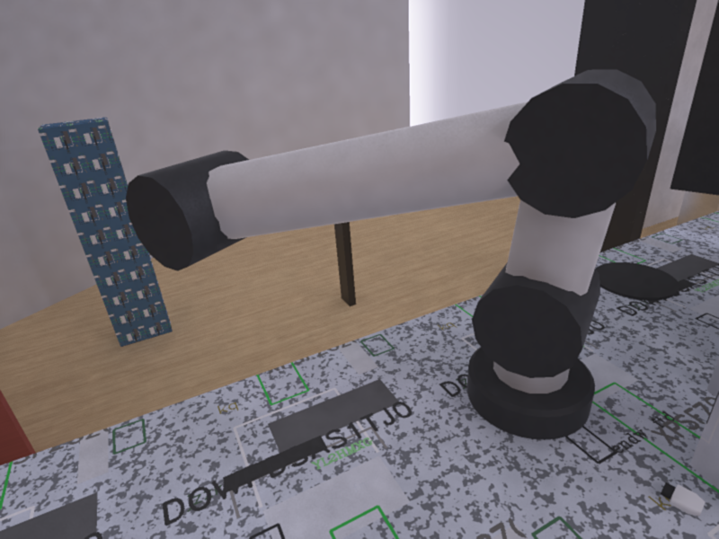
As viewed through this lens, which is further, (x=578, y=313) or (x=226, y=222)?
(x=226, y=222)

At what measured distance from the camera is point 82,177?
1654 millimetres

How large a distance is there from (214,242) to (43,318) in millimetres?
2358

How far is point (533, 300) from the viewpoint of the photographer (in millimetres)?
345

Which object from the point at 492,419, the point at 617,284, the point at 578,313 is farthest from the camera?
the point at 617,284

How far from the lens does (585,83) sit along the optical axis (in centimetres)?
26.8

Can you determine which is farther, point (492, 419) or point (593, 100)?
point (492, 419)

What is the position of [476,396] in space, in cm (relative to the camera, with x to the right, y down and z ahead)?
(11.0, 11.9, 42.0)

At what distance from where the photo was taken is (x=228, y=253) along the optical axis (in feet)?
9.145

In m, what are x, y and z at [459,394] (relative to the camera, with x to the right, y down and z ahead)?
(0.101, 0.127, 0.453)

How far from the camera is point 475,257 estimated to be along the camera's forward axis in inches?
99.08

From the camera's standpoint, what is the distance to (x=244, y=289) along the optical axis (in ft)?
7.741

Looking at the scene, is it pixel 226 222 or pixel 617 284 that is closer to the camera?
pixel 226 222

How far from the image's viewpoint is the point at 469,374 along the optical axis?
1.422 ft

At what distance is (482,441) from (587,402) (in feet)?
0.319

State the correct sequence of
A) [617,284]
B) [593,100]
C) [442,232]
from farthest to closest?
1. [442,232]
2. [617,284]
3. [593,100]

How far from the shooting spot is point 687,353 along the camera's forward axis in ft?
1.594

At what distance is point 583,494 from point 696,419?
14.8cm

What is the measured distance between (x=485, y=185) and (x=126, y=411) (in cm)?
168.1

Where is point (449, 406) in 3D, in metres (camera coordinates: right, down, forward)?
(0.089, 0.134, 0.440)

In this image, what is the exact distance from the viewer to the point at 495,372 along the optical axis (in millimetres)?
428

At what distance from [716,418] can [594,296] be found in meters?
0.120

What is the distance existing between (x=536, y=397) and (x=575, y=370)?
0.058 meters
